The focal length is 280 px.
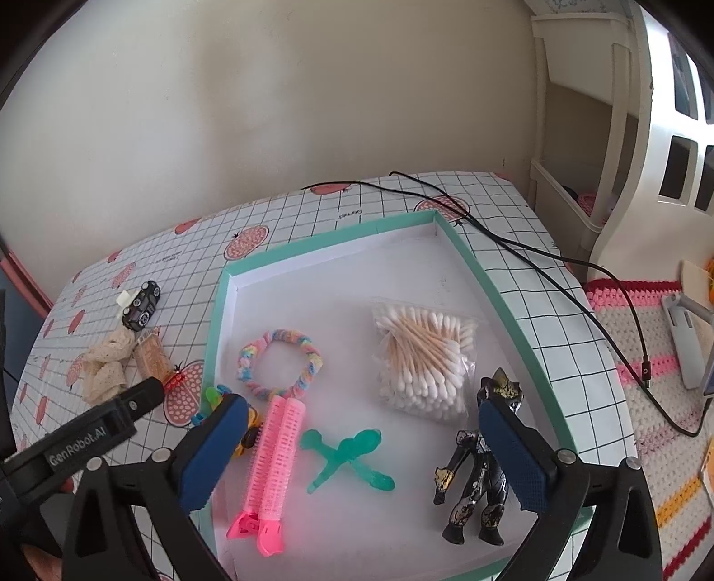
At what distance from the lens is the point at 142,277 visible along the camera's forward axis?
36.4cm

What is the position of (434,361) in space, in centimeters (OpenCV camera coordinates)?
(4.7, 4.3, 16.1)

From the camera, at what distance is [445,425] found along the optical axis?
15.7 cm

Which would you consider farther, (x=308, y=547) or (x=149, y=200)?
(x=149, y=200)

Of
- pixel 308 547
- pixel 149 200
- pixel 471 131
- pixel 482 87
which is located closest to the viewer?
pixel 308 547

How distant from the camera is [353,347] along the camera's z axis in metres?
0.21

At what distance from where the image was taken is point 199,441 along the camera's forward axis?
65 millimetres

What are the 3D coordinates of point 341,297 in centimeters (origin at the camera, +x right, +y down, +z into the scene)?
(-1.4, 0.6, 24.4)

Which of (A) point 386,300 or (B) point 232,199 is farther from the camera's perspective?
(B) point 232,199

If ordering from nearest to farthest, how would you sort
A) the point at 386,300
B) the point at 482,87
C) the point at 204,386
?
the point at 204,386, the point at 386,300, the point at 482,87

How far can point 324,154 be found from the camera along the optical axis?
0.43 metres

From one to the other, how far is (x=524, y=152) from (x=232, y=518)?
615 millimetres

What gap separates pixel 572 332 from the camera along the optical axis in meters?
0.18

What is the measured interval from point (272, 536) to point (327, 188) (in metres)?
0.42

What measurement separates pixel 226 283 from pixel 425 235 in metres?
0.21

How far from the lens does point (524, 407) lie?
0.496 feet

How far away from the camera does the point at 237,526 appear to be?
0.363 ft

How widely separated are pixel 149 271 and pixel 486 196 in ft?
1.71

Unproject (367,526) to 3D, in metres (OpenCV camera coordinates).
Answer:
(0.005, 0.138, 0.122)

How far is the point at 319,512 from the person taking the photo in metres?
0.13

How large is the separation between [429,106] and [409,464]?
0.46m

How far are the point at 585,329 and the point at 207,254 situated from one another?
17.58 inches
